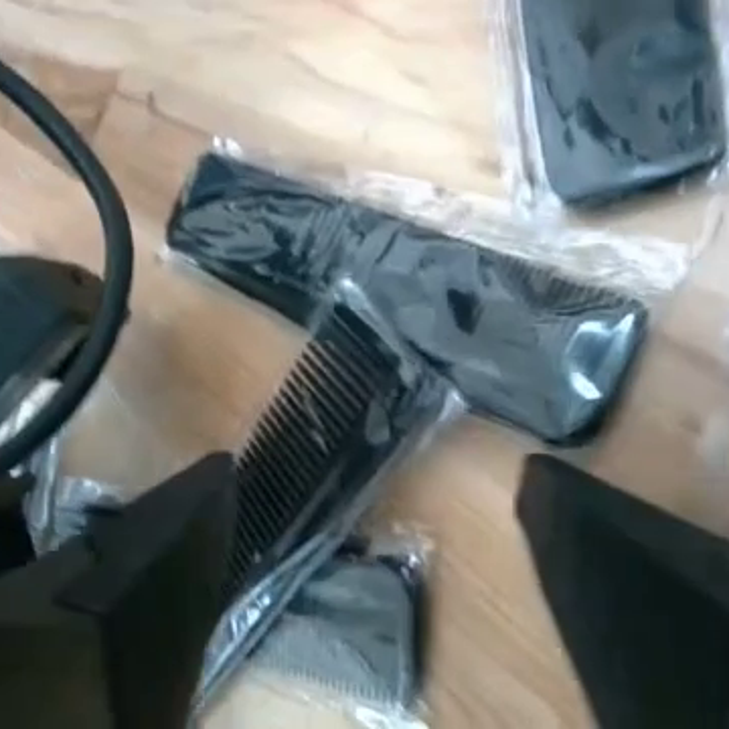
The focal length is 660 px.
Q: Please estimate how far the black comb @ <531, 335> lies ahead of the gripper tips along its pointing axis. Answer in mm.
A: 8 millimetres
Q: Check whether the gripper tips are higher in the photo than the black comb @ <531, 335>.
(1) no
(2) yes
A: (1) no
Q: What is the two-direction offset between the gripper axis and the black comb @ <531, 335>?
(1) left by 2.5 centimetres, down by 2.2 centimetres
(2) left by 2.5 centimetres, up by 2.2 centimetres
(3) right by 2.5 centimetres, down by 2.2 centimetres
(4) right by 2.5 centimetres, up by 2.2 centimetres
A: (4) right by 2.5 centimetres, up by 2.2 centimetres
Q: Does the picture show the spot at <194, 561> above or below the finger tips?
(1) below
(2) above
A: (1) below
